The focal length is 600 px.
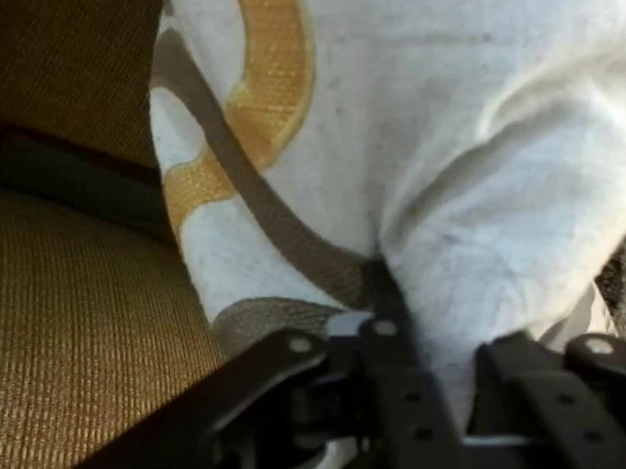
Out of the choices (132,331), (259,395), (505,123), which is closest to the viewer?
(259,395)

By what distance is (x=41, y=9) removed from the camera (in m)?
0.403

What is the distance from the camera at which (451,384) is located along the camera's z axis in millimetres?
130

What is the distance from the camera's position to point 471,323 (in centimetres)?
12.7

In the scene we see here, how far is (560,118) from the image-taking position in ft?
0.405

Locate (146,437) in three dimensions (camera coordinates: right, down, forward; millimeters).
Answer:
(-26, 32, 92)

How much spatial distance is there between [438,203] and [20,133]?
38.3cm

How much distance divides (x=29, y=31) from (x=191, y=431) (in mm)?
395

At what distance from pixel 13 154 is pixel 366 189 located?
36.5 centimetres

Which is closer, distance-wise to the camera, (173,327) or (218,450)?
(218,450)

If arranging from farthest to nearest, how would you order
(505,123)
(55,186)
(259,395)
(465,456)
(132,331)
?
(55,186) > (132,331) > (505,123) > (259,395) > (465,456)

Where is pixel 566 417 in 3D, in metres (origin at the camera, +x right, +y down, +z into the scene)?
(0.039, 0.028, 0.093)

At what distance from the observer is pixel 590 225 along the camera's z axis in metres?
0.127

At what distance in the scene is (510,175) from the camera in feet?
0.412

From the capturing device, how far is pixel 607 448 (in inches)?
3.35

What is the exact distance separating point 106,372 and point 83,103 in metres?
0.208

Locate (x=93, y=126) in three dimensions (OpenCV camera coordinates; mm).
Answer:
(-165, -82, 448)

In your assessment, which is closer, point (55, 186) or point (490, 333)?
point (490, 333)

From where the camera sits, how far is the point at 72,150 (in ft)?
1.469

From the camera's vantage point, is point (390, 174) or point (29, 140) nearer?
point (390, 174)

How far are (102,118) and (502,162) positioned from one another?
386mm

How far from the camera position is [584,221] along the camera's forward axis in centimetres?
12.6

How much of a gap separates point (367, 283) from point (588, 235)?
52 millimetres
